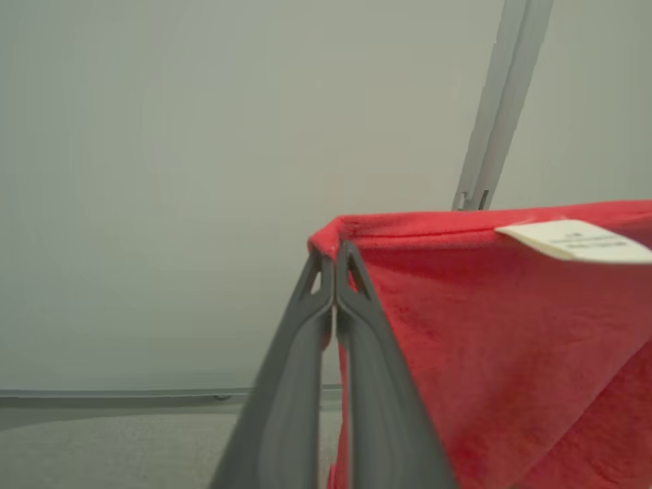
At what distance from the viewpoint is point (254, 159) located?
1.473 ft

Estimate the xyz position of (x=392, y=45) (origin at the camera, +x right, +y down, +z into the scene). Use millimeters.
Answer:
(80, -237, 385)

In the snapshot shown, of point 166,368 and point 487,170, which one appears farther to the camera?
point 166,368

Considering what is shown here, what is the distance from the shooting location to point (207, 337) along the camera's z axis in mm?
583

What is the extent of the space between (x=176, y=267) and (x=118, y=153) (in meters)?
0.18

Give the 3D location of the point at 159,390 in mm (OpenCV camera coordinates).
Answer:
(-317, 278, 631)

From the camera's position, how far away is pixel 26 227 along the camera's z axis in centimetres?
47.3

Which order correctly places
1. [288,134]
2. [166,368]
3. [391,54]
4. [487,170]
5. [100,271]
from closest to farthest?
1. [391,54]
2. [288,134]
3. [487,170]
4. [100,271]
5. [166,368]

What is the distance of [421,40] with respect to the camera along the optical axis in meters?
0.38

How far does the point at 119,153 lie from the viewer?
43.5 centimetres

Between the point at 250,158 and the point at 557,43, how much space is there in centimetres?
41.7

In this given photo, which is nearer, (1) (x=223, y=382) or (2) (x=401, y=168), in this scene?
(2) (x=401, y=168)

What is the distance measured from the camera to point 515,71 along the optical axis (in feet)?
1.35

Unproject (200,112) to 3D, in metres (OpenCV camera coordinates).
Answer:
(-0.161, -0.170, 0.418)

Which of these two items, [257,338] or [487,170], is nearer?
[487,170]

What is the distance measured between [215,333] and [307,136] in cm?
37.0

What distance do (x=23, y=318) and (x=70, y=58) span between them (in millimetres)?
440

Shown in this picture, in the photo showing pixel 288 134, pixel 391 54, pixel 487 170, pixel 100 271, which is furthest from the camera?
pixel 100 271

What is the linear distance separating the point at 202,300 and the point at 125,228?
0.16 metres

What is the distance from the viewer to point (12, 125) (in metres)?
0.41

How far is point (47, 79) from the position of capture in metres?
0.39

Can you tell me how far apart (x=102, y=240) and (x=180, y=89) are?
25.6cm

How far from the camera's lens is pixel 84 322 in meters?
0.56
